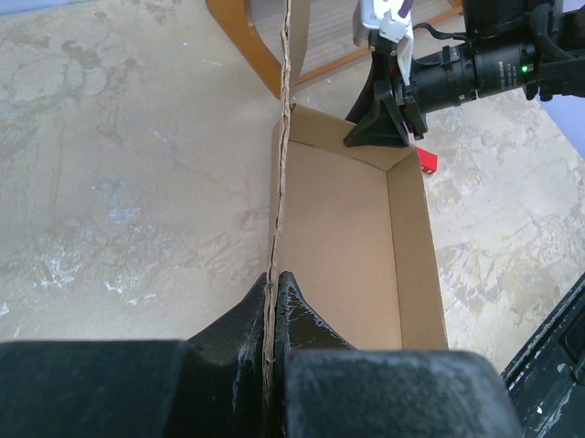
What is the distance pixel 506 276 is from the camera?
1.723 feet

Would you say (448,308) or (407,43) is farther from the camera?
(448,308)

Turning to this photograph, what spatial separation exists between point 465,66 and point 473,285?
304 millimetres

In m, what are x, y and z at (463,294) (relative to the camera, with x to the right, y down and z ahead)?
(0.231, 0.100, 0.490)

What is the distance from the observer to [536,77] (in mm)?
316

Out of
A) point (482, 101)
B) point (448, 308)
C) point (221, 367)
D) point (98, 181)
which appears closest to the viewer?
point (221, 367)

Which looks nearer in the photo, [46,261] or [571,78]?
[571,78]

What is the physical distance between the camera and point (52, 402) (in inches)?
1.15

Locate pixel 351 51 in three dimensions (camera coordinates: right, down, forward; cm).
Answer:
(8.8, -27.8, 57.6)

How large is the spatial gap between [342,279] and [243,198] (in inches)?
6.06

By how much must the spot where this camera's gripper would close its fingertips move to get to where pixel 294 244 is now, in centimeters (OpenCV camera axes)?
(0.5, 0.1, 26.8)

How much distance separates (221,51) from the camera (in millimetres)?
497

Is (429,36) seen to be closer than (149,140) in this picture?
No

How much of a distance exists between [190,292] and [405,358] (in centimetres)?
37.5

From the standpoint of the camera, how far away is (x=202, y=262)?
395 millimetres

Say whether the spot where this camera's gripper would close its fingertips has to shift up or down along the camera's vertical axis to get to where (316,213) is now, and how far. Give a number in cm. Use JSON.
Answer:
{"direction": "up", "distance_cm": 3.6}

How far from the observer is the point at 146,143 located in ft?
1.376

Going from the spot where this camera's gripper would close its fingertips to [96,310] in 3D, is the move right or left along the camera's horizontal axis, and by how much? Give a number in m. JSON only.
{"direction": "left", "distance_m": 0.190}

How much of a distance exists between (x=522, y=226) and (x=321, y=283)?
1.238 feet

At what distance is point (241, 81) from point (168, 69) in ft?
0.315

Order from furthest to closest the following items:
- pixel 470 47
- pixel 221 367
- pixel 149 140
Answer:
pixel 149 140
pixel 470 47
pixel 221 367

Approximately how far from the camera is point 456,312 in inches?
18.79

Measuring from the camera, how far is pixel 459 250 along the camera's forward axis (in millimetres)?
512

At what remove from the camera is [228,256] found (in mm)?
406

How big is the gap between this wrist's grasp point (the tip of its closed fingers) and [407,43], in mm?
255

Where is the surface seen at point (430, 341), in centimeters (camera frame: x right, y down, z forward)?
(14.8, 13.3, 39.2)

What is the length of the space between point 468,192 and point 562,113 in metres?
0.335
